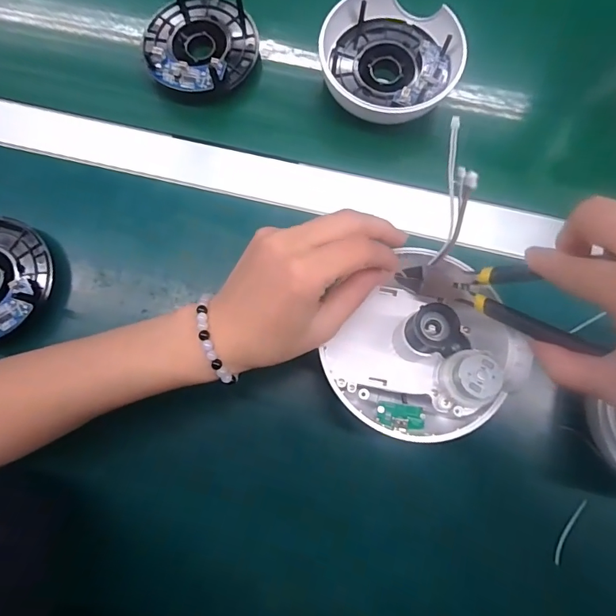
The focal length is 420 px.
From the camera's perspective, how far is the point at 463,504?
1.146ft

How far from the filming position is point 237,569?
338 mm

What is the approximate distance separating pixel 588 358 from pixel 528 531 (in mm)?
196

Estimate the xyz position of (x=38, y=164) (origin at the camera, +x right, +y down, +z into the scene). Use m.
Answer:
(-0.243, -0.129, 0.364)

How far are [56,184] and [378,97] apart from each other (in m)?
0.293

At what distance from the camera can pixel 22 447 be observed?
0.777 ft

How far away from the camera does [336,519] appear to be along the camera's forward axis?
0.364m

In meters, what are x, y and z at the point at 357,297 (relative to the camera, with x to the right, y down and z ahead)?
(0.027, -0.007, 0.239)

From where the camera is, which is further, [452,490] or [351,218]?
[452,490]

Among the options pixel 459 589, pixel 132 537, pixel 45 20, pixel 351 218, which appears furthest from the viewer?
pixel 45 20

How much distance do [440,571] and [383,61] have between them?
0.429 meters

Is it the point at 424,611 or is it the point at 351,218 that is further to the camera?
the point at 424,611

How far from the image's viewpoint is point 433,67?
35.6 cm

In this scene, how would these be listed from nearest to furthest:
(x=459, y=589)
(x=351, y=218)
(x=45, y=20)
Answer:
(x=351, y=218) → (x=459, y=589) → (x=45, y=20)

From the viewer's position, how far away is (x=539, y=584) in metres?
0.316

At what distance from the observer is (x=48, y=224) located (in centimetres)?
35.2

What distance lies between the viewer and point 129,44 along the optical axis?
1.262 ft

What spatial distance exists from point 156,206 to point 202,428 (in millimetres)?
194

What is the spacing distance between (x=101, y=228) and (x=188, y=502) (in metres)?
0.239

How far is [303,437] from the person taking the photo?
1.216 ft

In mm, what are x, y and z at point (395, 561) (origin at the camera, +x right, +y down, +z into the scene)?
(69, 203, 351)

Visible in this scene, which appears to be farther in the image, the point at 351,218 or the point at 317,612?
the point at 317,612

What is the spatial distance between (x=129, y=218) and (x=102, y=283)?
6.3 cm
